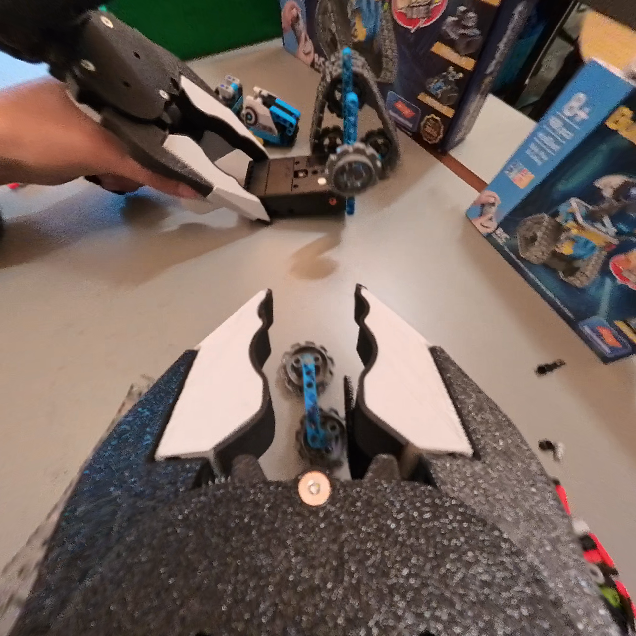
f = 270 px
**Question:** How far does the camera sit from the spot at pixel (393, 244)?
[A] 46cm
[B] 27cm
[C] 15cm
[D] 9cm
**Answer:** B

**Question:** Between the spot at pixel (387, 105) and the spot at pixel (629, 248), which is at greater depth?
[A] the spot at pixel (387, 105)
[B] the spot at pixel (629, 248)
**Answer:** A

**Question:** Which is farther out, the spot at pixel (378, 360) or the spot at pixel (515, 414)?
[A] the spot at pixel (378, 360)
[B] the spot at pixel (515, 414)
**Answer:** B

